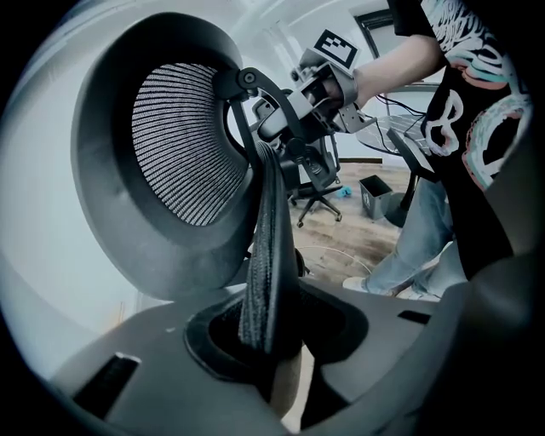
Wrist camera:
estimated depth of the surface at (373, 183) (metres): 0.94
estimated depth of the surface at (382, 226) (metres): 0.87
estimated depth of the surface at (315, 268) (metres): 0.94
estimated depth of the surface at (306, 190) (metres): 0.96
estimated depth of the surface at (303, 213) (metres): 1.25
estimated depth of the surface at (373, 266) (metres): 0.74
